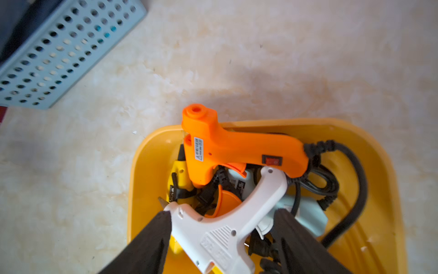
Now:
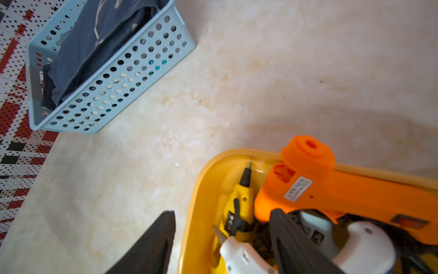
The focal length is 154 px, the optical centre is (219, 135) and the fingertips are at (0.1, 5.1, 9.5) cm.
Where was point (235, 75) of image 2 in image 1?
[186, 42]
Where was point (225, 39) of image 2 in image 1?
[176, 5]
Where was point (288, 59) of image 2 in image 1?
[234, 25]
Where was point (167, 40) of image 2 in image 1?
[111, 4]
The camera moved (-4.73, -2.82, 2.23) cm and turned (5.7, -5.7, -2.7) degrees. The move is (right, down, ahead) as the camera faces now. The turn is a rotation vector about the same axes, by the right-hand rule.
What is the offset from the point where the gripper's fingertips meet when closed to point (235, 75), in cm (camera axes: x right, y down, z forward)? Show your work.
Match in image 1: (186, 42)
Lens distortion: small
Corrected for the turn = (186, 42) rotated by (-5.7, 5.7, 2.7) degrees = (207, 62)
Parallax in x = 207 - 235 = -28 px
Pixels from centre = 207 - 219 = -12 px
Depth = (focal length * move right - pixels from centre * move ahead) / parallax = (154 * (-4.73) - (-12) * 2.23) / (-28) = (-728.42 - (-26.76)) / (-28) = -701.66 / (-28) = 25.1 cm
Right of the camera ~ 2.5 cm
Down from the camera ~ -9.0 cm
Offset = (right, down, depth) - fingertips = (2.5, -9.0, 25.1) - (0.1, 5.1, 9.5) = (2.4, -14.1, 15.6) cm
Would closing now pinch that exact spot? no
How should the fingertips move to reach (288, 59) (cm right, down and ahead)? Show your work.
Match in image 1: (234, 25)
Lens distortion: small
Corrected for the turn = (234, 25) rotated by (-5.7, 5.7, 2.7) degrees = (253, 46)
Parallax in x = 253 - 288 = -35 px
Pixels from centre = 253 - 219 = 34 px
Depth = (focal length * move right - pixels from centre * move ahead) / parallax = (154 * (-4.73) - 34 * 2.23) / (-35) = (-728.42 - 75.82) / (-35) = -804.24 / (-35) = 23.0 cm
Right of the camera ~ 10.4 cm
Down from the camera ~ -10.5 cm
Offset = (right, down, depth) - fingertips = (10.4, -10.5, 23.0) - (0.1, 5.1, 9.5) = (10.3, -15.6, 13.5) cm
Would closing now pinch that exact spot? no
